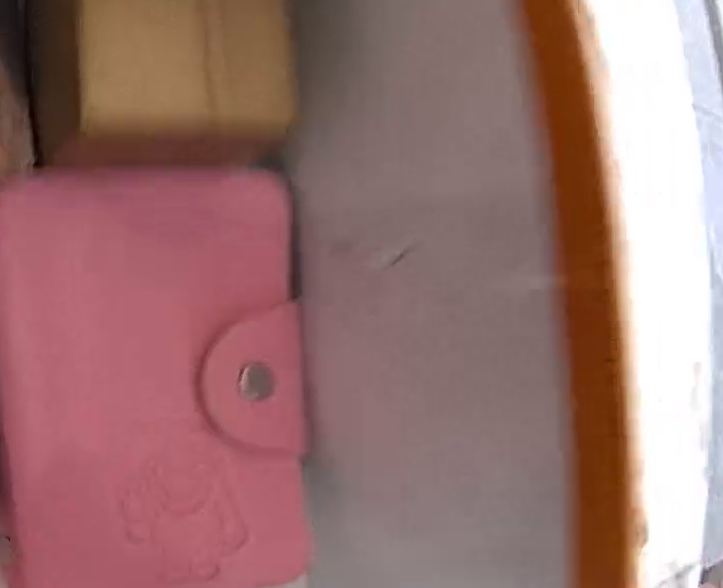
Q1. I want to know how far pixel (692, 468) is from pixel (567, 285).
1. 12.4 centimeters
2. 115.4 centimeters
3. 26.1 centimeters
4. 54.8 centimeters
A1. 3

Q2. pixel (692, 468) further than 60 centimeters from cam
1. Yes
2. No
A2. 2

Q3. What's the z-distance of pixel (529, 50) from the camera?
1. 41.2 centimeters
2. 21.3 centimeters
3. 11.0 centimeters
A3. 3

